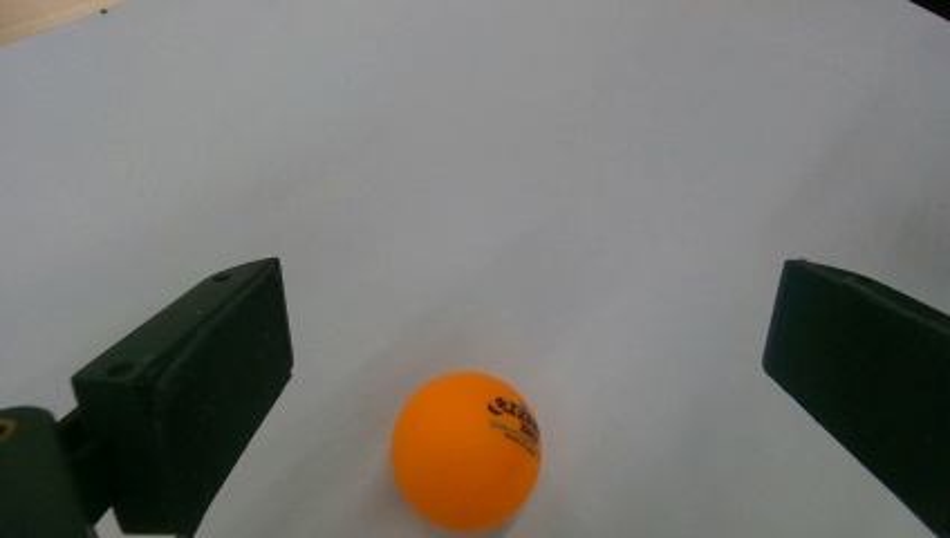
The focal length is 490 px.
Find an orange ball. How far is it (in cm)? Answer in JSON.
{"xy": [467, 449], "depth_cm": 11.7}
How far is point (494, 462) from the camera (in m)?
0.118
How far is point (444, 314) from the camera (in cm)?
17.3
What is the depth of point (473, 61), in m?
0.240
